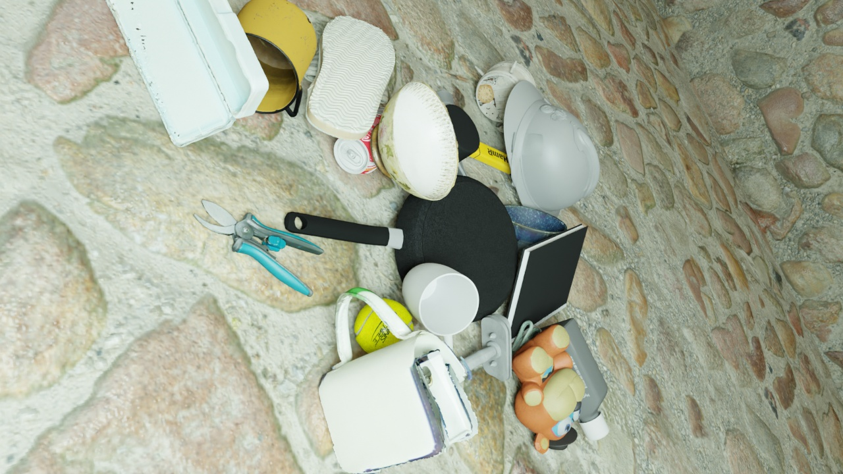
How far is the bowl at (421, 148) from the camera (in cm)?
74.1
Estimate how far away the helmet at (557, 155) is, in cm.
103.6
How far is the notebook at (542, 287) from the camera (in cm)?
92.3
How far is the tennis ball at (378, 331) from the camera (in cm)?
67.5
